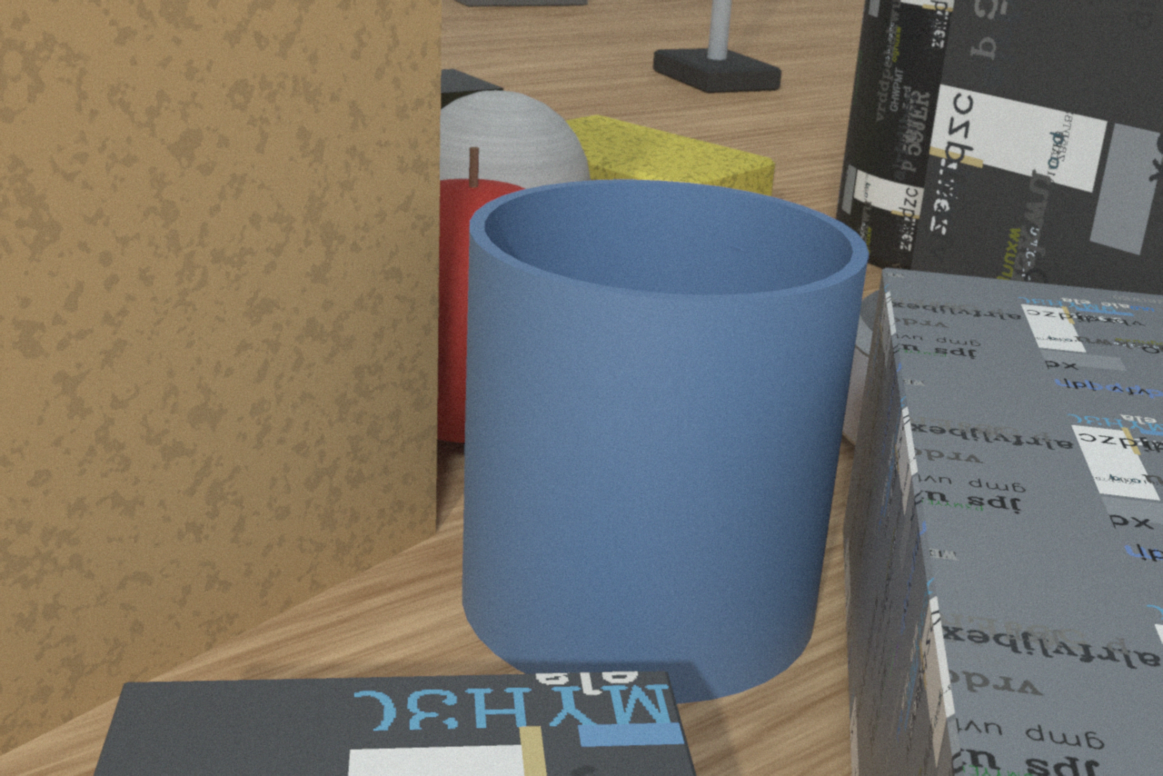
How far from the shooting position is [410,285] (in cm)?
28.8

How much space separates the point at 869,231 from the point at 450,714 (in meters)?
0.35

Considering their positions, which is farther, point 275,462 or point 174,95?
point 275,462

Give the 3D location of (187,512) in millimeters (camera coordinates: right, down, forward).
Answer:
(-76, 24, 258)

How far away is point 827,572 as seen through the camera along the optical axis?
1.030ft

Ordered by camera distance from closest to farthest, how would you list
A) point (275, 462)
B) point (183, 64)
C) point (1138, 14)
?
point (183, 64) < point (275, 462) < point (1138, 14)

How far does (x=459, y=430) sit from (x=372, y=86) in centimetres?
10.7

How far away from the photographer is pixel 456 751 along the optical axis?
0.21 meters

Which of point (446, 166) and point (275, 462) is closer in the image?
point (275, 462)

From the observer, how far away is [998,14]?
1.366ft

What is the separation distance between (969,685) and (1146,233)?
0.28m

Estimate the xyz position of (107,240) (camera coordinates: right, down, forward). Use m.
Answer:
(-0.080, -0.025, 0.227)

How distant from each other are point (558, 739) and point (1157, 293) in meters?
0.27

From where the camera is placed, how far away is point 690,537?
25.0 centimetres

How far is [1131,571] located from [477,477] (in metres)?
0.13

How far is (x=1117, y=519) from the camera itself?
0.20 m

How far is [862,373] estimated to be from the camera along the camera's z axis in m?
0.36

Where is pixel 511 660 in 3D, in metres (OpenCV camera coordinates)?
(-0.014, 0.056, 0.273)

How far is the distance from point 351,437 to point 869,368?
11.9 centimetres

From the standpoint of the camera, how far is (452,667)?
27.2 cm

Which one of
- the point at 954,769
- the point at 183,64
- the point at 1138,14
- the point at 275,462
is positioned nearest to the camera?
the point at 954,769

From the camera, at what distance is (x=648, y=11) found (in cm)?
114.1

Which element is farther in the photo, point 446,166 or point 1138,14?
point 446,166
